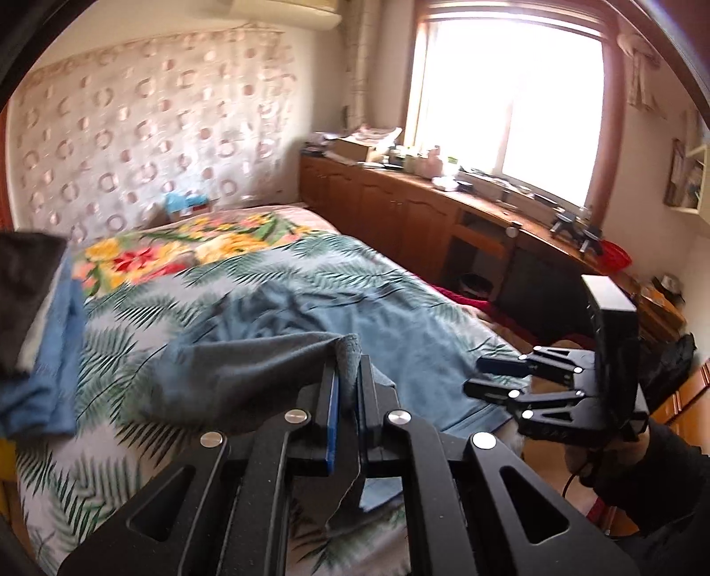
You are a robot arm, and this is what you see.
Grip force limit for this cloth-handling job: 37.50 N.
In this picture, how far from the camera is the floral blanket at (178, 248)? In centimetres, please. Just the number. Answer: 101.6
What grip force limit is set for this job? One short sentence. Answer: The grip force limit is 37.50 N.
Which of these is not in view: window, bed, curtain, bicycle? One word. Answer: Bicycle
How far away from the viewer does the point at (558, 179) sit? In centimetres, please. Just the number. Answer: 119.2
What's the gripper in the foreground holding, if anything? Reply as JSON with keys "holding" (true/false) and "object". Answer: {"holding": true, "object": "blue-grey garment"}
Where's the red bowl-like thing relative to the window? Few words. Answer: Below it, to the right
